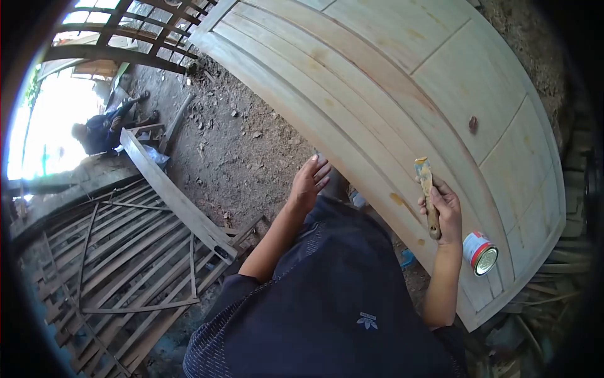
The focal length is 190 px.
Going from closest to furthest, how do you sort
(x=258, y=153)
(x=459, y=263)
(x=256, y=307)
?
(x=256, y=307) < (x=459, y=263) < (x=258, y=153)

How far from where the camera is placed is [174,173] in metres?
1.848

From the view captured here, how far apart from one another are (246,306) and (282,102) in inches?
19.20

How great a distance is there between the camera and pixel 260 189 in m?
1.536

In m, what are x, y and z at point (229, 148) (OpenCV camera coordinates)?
(-0.628, -0.388, 1.507)

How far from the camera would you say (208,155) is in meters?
1.592

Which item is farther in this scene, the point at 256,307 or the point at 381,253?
the point at 381,253

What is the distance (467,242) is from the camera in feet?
1.423

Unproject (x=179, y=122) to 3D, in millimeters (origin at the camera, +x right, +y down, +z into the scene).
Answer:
(-1285, -746, 1579)

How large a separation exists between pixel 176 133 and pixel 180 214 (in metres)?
0.987

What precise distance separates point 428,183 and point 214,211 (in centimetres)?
180.5

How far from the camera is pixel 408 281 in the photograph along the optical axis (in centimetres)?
136.7

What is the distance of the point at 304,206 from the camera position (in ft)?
1.495

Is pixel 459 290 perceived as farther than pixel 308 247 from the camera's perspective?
Yes

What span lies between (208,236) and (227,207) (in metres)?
0.518

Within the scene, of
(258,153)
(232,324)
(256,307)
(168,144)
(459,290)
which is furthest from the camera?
(168,144)

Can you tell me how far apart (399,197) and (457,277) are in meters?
0.268

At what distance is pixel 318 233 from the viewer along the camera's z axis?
434mm

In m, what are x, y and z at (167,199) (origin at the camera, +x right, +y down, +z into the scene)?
(-1.028, 0.032, 1.178)

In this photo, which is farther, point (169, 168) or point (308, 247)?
point (169, 168)

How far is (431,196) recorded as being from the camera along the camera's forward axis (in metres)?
0.306

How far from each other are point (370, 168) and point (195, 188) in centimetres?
177.3

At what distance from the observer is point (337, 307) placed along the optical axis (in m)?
0.221
